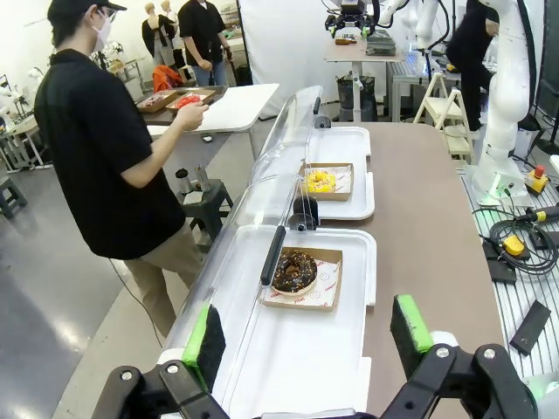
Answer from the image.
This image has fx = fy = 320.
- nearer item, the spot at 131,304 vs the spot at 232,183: spot at 131,304
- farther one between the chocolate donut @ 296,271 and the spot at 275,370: chocolate donut @ 296,271
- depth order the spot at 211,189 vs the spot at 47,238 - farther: spot at 47,238
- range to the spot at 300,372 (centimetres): 44
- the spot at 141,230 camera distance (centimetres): 79
